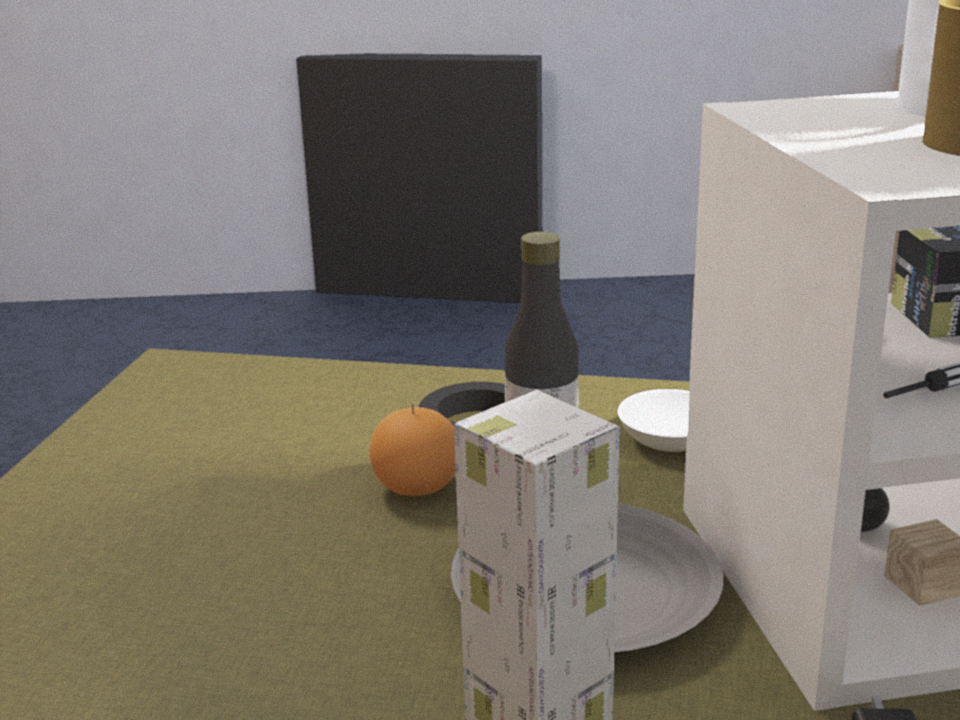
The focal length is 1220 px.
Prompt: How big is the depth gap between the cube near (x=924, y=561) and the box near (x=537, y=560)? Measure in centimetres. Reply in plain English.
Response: The cube near (x=924, y=561) sits 16.4 centimeters further back.

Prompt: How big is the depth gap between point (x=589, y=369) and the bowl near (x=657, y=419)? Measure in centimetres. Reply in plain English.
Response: Point (x=589, y=369) sits 242.2 centimeters further back.

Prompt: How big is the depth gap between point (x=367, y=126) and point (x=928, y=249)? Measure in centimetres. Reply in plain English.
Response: Point (x=367, y=126) sits 306.7 centimeters further back.

